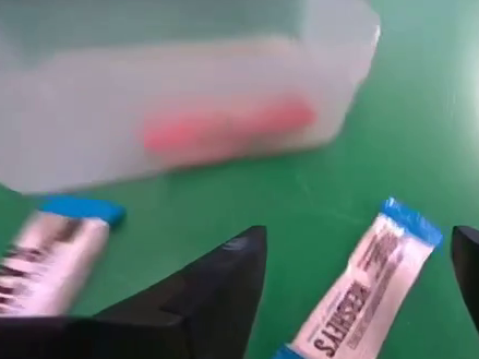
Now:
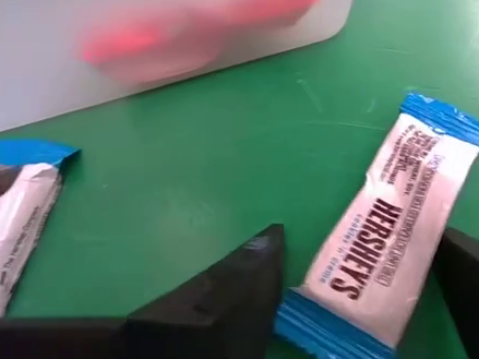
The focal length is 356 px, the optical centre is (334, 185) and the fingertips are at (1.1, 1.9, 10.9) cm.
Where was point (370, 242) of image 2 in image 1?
[346, 314]
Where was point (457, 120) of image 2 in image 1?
[418, 224]
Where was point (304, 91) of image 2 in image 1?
[301, 184]
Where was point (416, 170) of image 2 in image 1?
[384, 262]
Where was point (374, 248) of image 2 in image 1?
[348, 319]
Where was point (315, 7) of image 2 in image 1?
[316, 122]
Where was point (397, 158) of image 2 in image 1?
[372, 251]
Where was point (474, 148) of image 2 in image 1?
[427, 250]
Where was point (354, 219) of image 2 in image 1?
[335, 295]
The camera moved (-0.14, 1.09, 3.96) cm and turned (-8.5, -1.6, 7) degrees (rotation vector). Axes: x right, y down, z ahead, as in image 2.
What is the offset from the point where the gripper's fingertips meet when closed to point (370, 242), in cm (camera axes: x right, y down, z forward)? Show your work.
In image 1: (346, 314)
Lens distortion: small
With the camera's turn undone = (346, 314) rotated by (8.5, 1.6, -7) degrees = (367, 254)
Disparity in y = 254 − 242 = 12 px
Pixels from centre = 254 − 185 = 69 px
Depth = (focal length × move down − pixels from centre × move ahead) ÷ disparity = (356 × 1.09 − 69 × 3.96) ÷ 12 = (388.04 − 273.24) ÷ 12 = 114.8 ÷ 12 = 9.6 cm
Right of the camera = (x − centre x) × depth ÷ focal length = (370 − 334) × 9.6 ÷ 356 = 1.0 cm
Down from the camera = (y − centre y) × depth ÷ focal length = (242 − 185) × 9.6 ÷ 356 = 1.5 cm
Offset = (right, down, depth) − fingertips = (1.0, 1.5, 9.6) − (1.1, 1.9, 10.9) = (-0.1, -0.4, -1.3) cm
Would closing now pinch that exact spot? yes
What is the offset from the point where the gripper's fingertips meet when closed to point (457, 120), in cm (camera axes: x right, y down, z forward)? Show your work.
In image 1: (418, 224)
Lens distortion: small
With the camera's turn undone = (418, 224) rotated by (8.5, 1.6, -7) degrees = (429, 160)
Disparity in y = 160 − 120 = 40 px
Pixels from centre = 160 − 185 = -25 px
Depth = (focal length × move down − pixels from centre × move ahead) ÷ disparity = (356 × 1.09 − (-25) × 3.96) ÷ 40 = (388.04 − (-99)) ÷ 40 = 487.04 ÷ 40 = 12.2 cm
Right of the camera = (x − centre x) × depth ÷ focal length = (457 − 334) × 12.2 ÷ 356 = 4.2 cm
Down from the camera = (y − centre y) × depth ÷ focal length = (120 − 185) × 12.2 ÷ 356 = -2.2 cm
Offset = (right, down, depth) − fingertips = (4.2, -2.2, 12.2) − (1.1, 1.9, 10.9) = (3.1, -4.1, 1.3) cm
Would closing now pinch that exact spot? no
